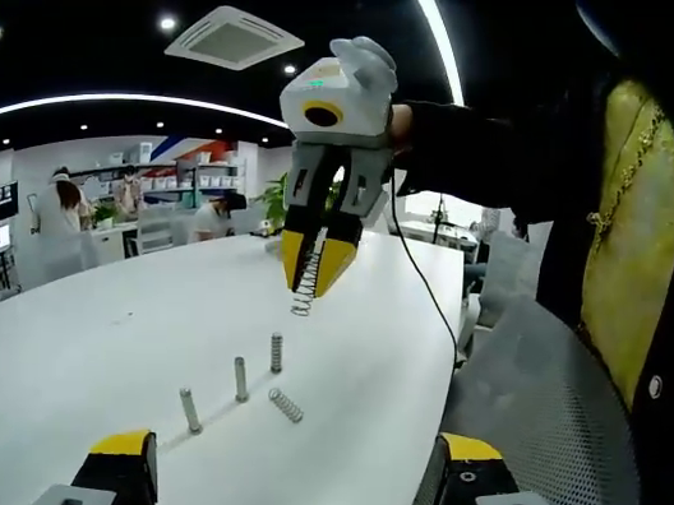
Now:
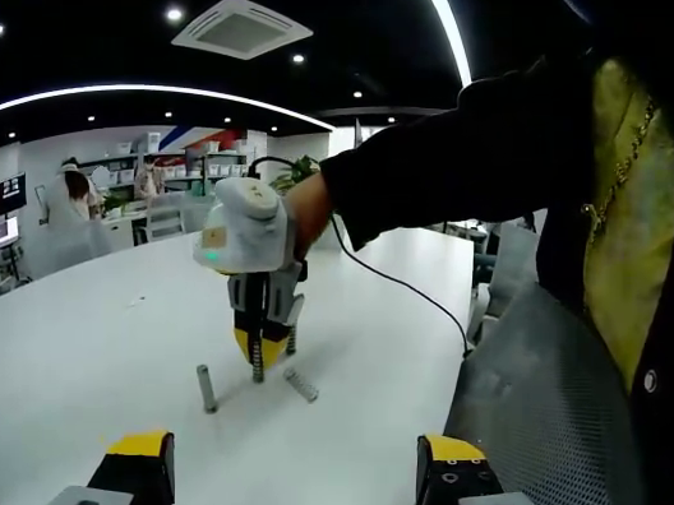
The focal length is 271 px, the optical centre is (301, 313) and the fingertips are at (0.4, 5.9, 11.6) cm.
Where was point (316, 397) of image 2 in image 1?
[302, 418]
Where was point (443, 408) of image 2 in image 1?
[433, 422]
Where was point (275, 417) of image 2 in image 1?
[260, 438]
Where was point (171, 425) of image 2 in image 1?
[154, 428]
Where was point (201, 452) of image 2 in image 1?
[186, 471]
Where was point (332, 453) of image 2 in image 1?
[318, 473]
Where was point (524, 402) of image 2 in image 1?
[521, 409]
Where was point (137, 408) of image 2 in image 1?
[122, 427]
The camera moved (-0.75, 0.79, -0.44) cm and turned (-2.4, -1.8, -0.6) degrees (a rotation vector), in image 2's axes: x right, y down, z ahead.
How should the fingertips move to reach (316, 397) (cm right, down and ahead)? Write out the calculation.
Match in image 1: (302, 418)
Lens distortion: small
Corrected for the turn = (302, 418) rotated by (2.4, 1.8, 0.6) degrees = (309, 405)
Disparity in y = 405 - 397 = 8 px, too small to triangulate
Depth: about 30.1 cm
Right of the camera: about 1.8 cm
Down from the camera: about 9.8 cm
From the fingertips = (right, down, depth) - fingertips = (1.8, 9.8, 30.1) - (0.4, 5.9, 11.6) = (1.4, 3.9, 18.5) cm
Would the fingertips close on that exact spot? no
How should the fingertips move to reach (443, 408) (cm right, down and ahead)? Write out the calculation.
Match in image 1: (433, 422)
Lens distortion: too large to triangulate
Depth: about 28.1 cm
Right of the camera: about 17.3 cm
Down from the camera: about 11.6 cm
From the fingertips = (right, down, depth) - fingertips = (17.3, 11.6, 28.1) - (0.4, 5.9, 11.6) = (16.9, 5.7, 16.5) cm
Would the fingertips close on that exact spot? no
